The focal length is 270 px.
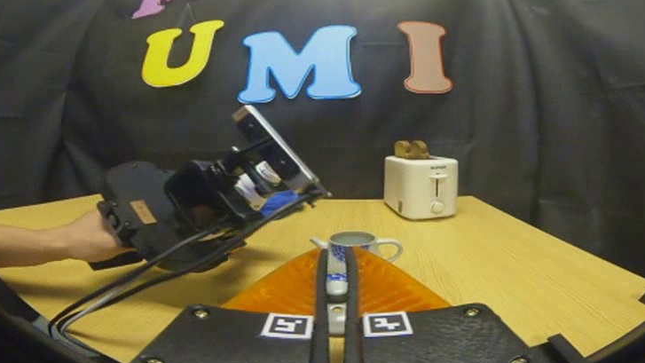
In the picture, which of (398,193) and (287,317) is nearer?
(287,317)

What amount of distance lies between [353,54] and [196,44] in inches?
20.50

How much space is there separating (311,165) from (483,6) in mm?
875

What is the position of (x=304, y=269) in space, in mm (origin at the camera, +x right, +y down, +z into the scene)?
(-8, 47, 120)

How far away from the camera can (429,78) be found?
0.675 metres

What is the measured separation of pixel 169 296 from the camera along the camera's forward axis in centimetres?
25.1

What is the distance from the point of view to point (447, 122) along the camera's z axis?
2.285ft

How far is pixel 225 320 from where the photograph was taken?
0.228 feet

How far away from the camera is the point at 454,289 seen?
27.8cm

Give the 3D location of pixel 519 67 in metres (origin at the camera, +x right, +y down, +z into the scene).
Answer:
(0.640, -0.392, 0.589)

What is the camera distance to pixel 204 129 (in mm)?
749

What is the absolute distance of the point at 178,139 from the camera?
76.1cm

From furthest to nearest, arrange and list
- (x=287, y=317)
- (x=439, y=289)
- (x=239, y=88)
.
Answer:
(x=239, y=88)
(x=439, y=289)
(x=287, y=317)

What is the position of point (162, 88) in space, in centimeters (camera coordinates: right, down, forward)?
(-54.1, -34.5, 73.1)

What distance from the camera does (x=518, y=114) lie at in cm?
61.2

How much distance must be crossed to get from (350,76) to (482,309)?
73.1cm

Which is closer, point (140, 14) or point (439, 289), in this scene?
point (439, 289)

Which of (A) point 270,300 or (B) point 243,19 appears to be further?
(B) point 243,19

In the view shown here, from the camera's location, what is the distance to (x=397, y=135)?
0.716 meters

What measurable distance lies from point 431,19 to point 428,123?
396 millimetres

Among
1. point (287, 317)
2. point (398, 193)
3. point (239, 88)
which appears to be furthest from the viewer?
point (239, 88)

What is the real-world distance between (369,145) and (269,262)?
476 mm

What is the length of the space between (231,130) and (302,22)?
1.419 ft
